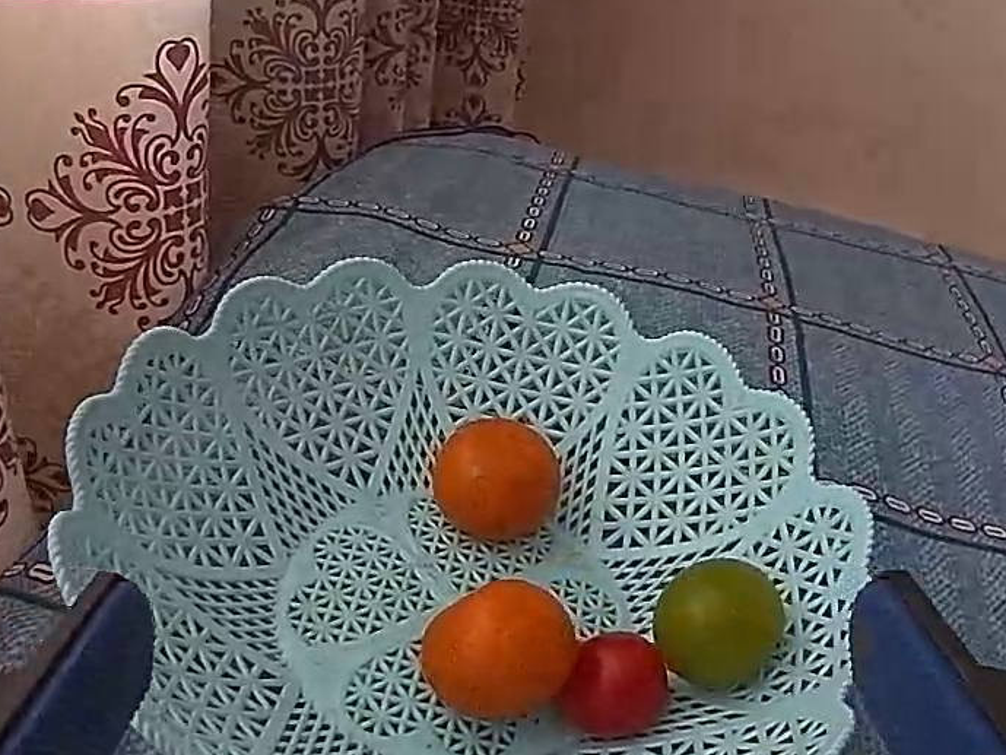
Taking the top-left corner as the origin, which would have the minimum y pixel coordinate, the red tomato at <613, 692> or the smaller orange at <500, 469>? The smaller orange
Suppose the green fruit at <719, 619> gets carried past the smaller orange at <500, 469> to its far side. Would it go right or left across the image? Left
